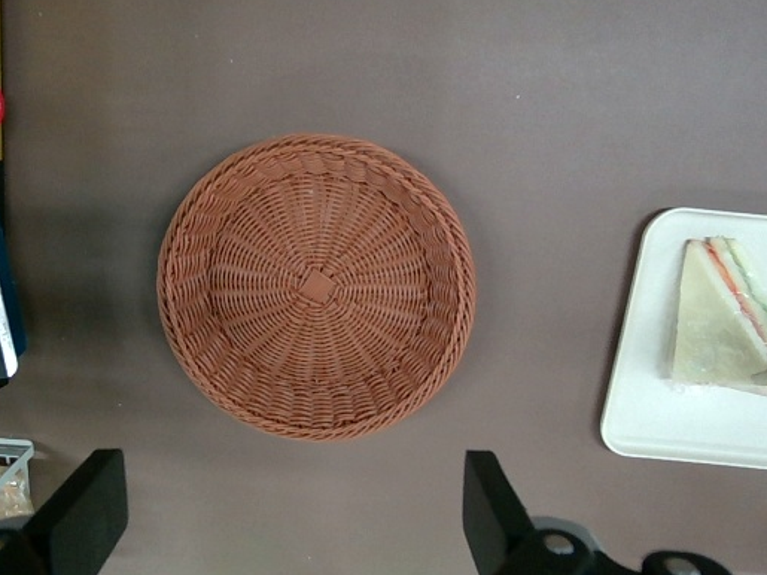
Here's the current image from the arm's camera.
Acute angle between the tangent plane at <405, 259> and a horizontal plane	5 deg
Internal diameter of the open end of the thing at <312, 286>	27.5 cm
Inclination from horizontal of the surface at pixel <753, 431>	1 deg
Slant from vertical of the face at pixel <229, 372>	36 deg
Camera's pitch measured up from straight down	16 deg
